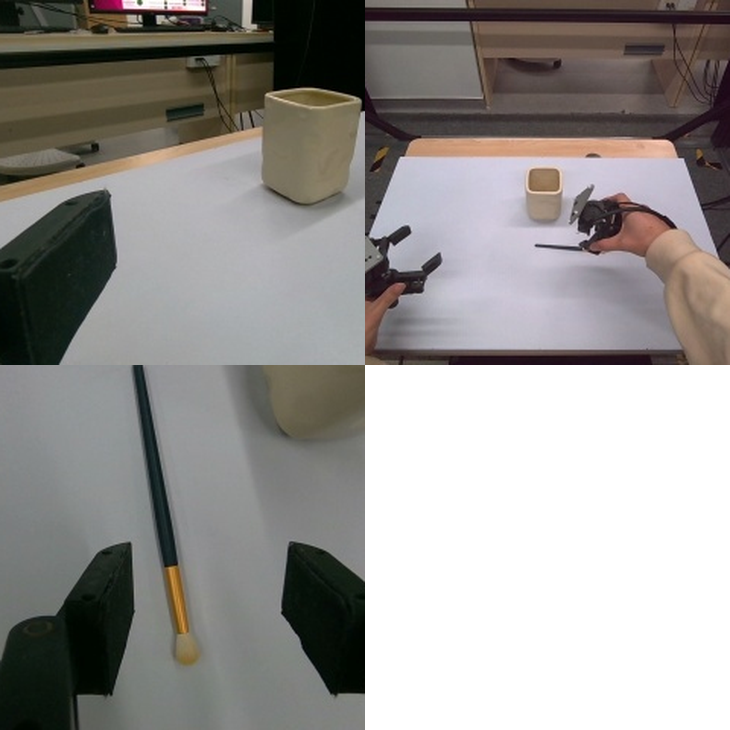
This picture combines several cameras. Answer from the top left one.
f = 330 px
- Where along the depth axis is the cup seen at [309, 144], counting from the camera?
- about 0.301 metres
- Where along the depth axis is the surface at [275, 176], counting from the camera?
- about 0.351 metres
- Where along the depth axis is the surface at [213, 262], counting from the camera?
- about 0.271 metres
- Where along the depth axis is the surface at [34, 251], counting from the camera?
- about 0.067 metres
- Where along the depth axis is the surface at [203, 224], counting from the camera?
- about 0.324 metres
- Where along the depth axis is the surface at [257, 101], counting from the camera?
- about 1.814 metres
